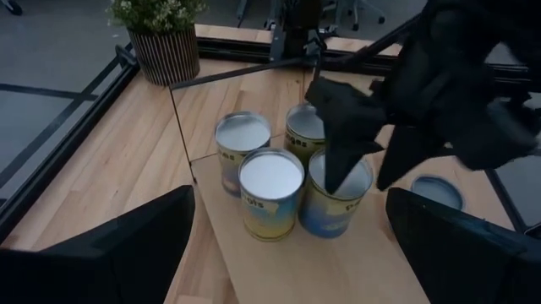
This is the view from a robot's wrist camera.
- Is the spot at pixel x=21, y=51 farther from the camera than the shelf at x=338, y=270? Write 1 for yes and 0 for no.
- 1
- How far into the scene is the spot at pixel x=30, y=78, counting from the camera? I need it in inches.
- 78.5 in.
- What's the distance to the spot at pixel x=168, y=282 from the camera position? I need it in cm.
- Its depth is about 8.5 cm.
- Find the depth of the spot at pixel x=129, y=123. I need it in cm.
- The spot at pixel x=129, y=123 sits about 51.6 cm away.
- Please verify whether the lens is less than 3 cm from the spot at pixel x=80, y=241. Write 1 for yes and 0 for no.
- 0
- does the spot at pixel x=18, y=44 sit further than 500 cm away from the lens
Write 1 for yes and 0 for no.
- 0
